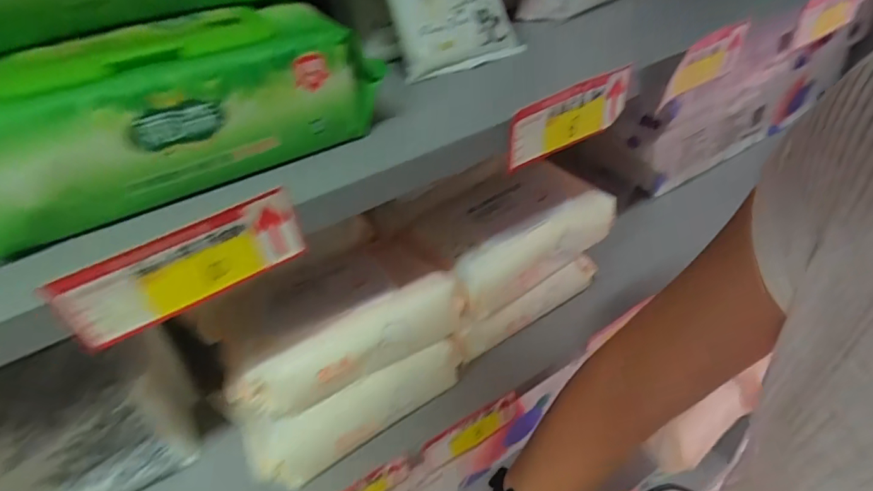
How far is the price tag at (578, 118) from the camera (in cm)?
28.8
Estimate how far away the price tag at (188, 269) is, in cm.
20.3
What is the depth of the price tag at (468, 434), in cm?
40.5
